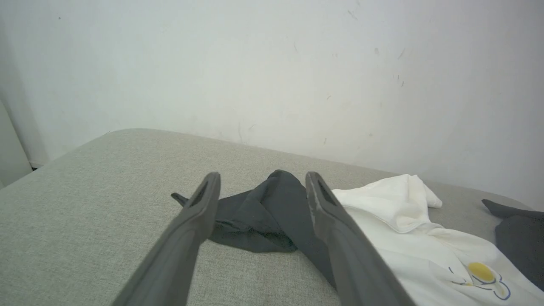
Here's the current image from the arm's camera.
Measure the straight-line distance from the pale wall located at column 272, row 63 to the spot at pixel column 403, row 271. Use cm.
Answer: 50.7
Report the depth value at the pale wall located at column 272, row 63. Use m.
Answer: 0.552
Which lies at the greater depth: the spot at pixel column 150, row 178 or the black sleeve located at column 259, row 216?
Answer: spot at pixel column 150, row 178
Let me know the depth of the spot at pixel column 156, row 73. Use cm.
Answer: 58.9
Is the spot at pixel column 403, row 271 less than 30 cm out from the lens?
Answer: Yep
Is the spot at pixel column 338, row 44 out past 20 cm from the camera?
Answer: Yep
